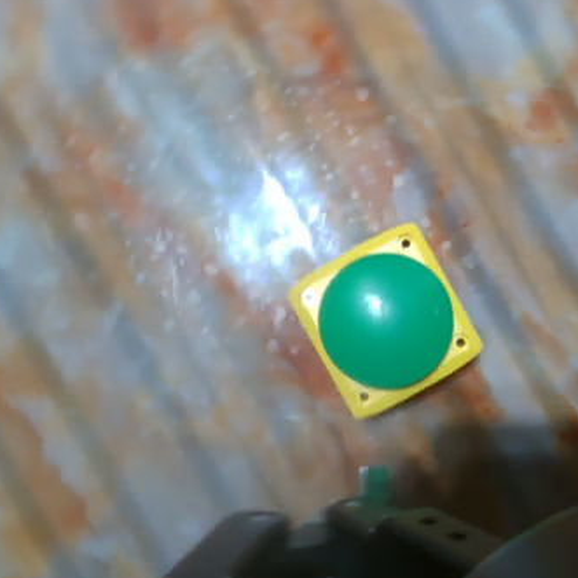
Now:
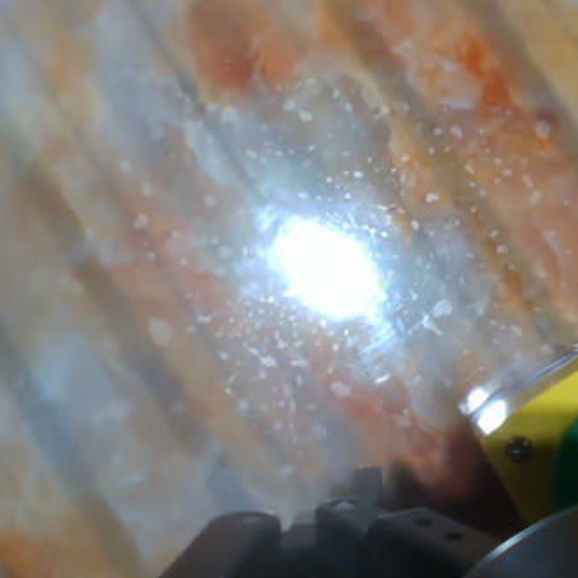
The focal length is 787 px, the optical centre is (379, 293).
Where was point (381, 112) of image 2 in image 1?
[249, 73]
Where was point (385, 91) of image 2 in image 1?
[253, 58]
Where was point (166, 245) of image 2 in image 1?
[89, 159]
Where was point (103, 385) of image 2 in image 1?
[41, 256]
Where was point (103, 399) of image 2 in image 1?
[40, 266]
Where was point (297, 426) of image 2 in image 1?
[179, 293]
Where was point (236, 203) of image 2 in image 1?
[141, 132]
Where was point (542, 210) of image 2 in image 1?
[358, 151]
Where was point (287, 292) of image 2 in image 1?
[175, 198]
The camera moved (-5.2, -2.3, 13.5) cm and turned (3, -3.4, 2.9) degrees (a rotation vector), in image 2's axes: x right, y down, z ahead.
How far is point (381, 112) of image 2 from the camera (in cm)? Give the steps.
Match in image 1: (249, 73)
Lens distortion: small
Without the rotation = (249, 73) rotated by (-3, 3.4, -2.9) degrees = (288, 124)
Parallax in x = 288 - 381 = -93 px
Pixels from centre = 288 - 379 = -91 px
Depth = (focal length * move right - pixels from centre * move ahead) / parallax = (787 * (-5.2) - (-91) * 13.5) / (-93) = (-4092.4 - (-1228.5)) / (-93) = -2863.9 / (-93) = 30.8 cm
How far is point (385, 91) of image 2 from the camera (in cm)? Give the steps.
Match in image 1: (253, 58)
Lens distortion: small
Without the rotation = (253, 58) rotated by (-3, 3.4, -2.9) degrees = (291, 109)
Parallax in x = 291 - 385 = -94 px
Pixels from centre = 291 - 379 = -88 px
Depth = (focal length * move right - pixels from centre * move ahead) / parallax = (787 * (-5.2) - (-88) * 13.5) / (-94) = (-4092.4 - (-1188)) / (-94) = -2904.4 / (-94) = 30.9 cm
